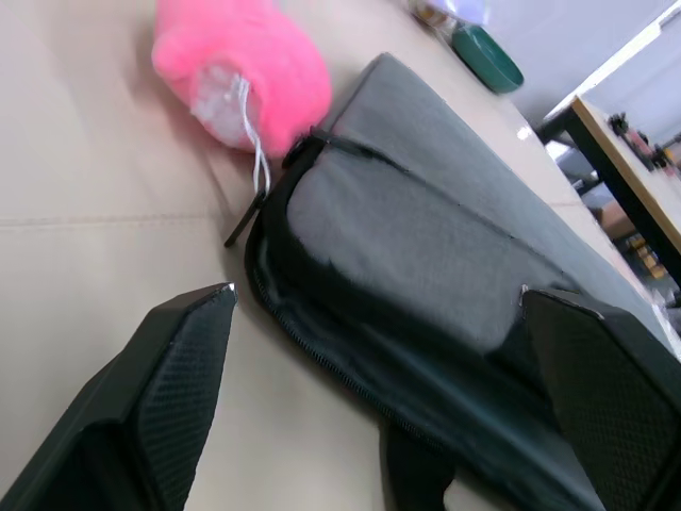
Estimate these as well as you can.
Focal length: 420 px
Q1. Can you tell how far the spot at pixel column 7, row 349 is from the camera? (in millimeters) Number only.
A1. 118

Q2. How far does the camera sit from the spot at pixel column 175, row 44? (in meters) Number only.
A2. 0.186

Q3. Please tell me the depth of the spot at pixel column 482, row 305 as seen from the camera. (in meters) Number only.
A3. 0.169

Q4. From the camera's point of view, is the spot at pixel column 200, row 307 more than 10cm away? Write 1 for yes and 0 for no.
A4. 0

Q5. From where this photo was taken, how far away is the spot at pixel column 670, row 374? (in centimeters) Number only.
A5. 6.1

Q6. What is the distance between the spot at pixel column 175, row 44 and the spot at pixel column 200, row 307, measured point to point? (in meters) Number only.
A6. 0.157

